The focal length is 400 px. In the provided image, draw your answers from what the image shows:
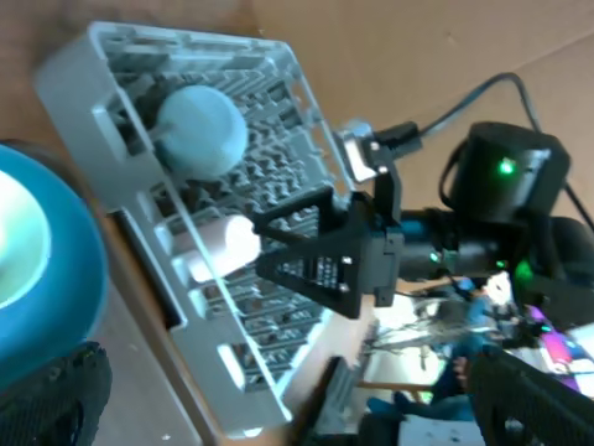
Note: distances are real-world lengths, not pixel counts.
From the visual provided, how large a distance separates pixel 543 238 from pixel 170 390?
0.39 m

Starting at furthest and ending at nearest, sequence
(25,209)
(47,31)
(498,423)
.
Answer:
1. (47,31)
2. (25,209)
3. (498,423)

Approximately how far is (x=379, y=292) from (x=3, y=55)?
17.15 inches

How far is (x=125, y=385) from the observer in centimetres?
39.7

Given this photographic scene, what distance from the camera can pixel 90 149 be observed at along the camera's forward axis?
414 millimetres

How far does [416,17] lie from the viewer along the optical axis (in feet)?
2.71

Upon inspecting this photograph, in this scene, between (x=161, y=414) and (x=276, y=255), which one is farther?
(x=161, y=414)

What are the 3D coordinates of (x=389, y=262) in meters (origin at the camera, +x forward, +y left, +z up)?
(0.283, -0.064, -0.027)

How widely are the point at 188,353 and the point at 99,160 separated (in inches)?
9.30

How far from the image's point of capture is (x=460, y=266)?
317mm

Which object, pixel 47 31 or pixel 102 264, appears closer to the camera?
pixel 102 264

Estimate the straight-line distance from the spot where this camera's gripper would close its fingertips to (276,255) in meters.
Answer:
0.18

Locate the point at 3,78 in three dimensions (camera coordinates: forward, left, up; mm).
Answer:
(392, 294, 144)

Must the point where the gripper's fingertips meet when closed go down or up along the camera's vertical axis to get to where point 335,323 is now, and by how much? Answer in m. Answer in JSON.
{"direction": "down", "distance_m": 0.167}

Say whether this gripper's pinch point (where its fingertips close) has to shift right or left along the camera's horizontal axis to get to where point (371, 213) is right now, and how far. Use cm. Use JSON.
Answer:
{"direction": "right", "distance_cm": 5.9}

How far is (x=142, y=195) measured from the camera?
412mm

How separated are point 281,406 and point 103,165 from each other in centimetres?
32.4

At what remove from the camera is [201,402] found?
47.0cm

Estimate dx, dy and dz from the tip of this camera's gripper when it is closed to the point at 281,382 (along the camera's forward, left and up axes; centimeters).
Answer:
(45.0, 1.8, -18.3)

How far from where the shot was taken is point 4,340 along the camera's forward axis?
32.0cm

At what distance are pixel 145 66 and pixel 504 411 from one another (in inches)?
21.81

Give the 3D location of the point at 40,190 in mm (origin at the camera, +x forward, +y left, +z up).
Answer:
(352, 230, 29)

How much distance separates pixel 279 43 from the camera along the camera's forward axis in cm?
74.9

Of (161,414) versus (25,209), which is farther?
(161,414)

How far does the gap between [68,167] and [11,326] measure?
17.1 cm

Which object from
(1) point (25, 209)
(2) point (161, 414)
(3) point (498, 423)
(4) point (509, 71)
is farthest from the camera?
(4) point (509, 71)

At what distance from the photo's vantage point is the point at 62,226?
365 mm
